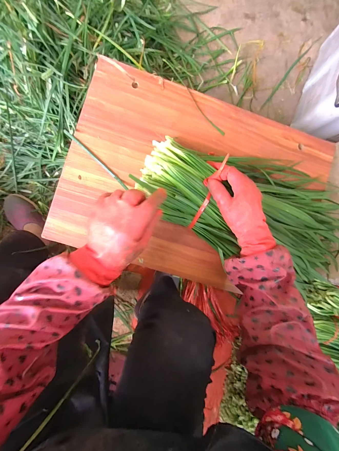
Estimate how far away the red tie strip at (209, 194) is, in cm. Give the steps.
Opposite edges: (226, 154), (192, 229)
Actual size ≈ 14.2 cm
Apparent size = √((226 − 192)² + (229 − 154)²) = 82 px
Focal length ≈ 200 px
Distance = focal length × actual size / apparent size = 200 × 14.2 / 82 = 34.6 cm
